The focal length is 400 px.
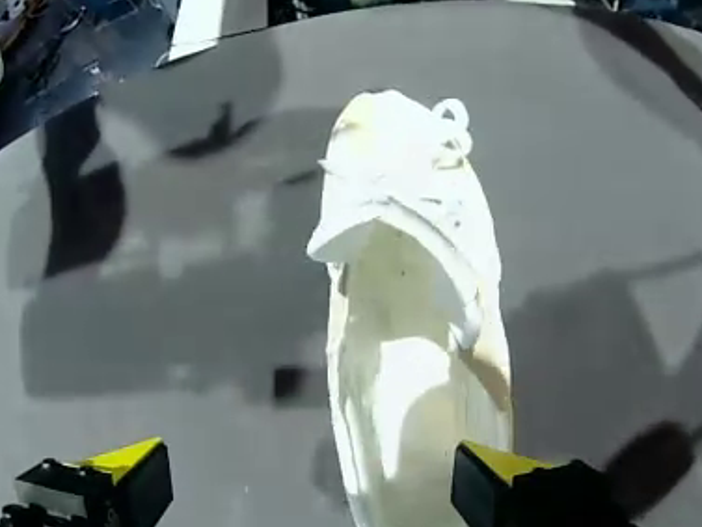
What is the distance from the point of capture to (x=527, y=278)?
25.2cm

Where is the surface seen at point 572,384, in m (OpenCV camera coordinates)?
(0.153, 0.078, 0.229)

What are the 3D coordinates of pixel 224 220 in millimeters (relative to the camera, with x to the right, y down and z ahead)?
(-98, -35, 296)

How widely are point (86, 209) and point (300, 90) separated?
0.238m

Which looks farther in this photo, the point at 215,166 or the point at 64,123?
the point at 64,123

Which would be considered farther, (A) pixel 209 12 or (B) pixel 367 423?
(A) pixel 209 12

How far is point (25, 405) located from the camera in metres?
0.289

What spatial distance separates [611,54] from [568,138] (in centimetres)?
14.0

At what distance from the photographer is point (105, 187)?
33.0 centimetres

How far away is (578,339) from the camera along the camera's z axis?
236 millimetres

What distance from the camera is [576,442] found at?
0.218m

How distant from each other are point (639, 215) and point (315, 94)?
0.927ft

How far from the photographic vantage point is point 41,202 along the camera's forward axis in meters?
0.346

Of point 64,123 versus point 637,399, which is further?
point 64,123

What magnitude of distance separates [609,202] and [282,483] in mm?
321

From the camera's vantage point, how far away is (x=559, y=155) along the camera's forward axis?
0.270 m

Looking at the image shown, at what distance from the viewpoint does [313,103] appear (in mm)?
311

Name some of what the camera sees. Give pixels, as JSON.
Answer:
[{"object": "shoe", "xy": [406, 345]}]
